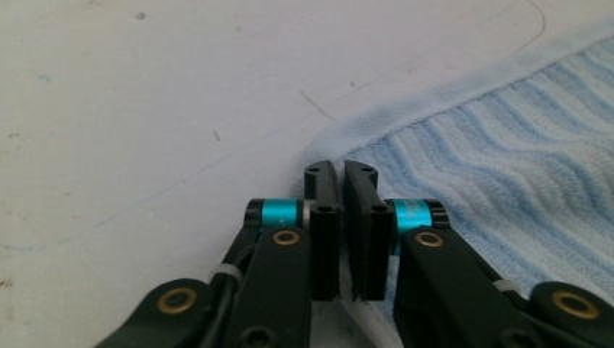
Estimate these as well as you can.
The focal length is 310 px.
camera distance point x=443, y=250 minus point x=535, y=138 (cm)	-6.1
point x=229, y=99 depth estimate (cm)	14.0
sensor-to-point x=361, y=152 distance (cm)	11.0
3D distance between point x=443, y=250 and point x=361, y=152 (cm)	5.1
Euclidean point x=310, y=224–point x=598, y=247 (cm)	8.7
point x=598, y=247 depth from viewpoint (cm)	9.2
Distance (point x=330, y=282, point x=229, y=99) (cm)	9.5
